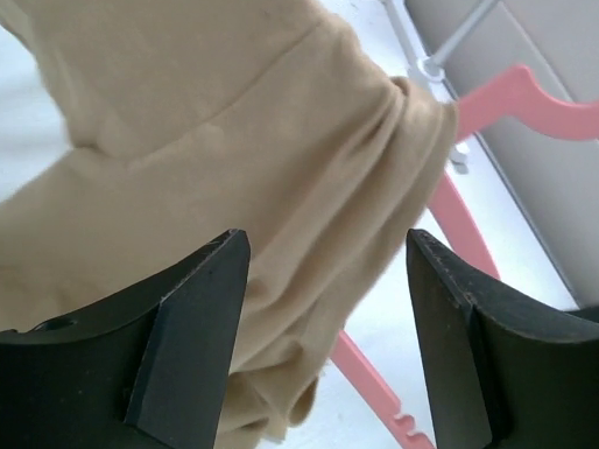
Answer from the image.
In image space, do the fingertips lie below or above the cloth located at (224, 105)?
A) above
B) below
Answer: B
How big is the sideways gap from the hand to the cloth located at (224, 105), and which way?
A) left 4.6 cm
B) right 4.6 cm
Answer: A
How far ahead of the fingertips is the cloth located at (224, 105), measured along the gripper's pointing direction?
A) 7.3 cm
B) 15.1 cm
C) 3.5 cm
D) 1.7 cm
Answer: A
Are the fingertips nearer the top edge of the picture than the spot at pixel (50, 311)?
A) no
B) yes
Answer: B
